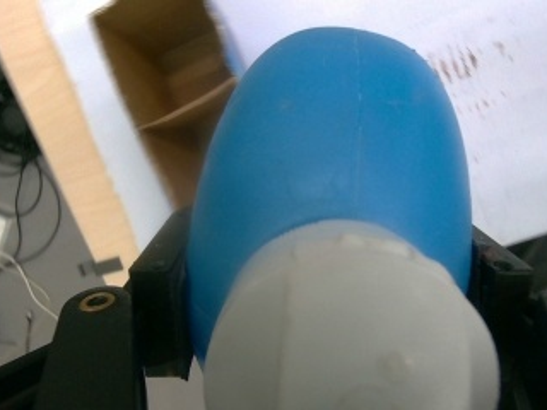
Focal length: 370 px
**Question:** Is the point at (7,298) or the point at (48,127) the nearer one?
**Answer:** the point at (48,127)

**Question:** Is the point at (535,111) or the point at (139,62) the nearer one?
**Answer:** the point at (139,62)

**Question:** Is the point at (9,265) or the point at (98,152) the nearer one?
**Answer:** the point at (98,152)

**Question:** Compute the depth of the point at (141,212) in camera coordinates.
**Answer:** roughly 51.7 cm

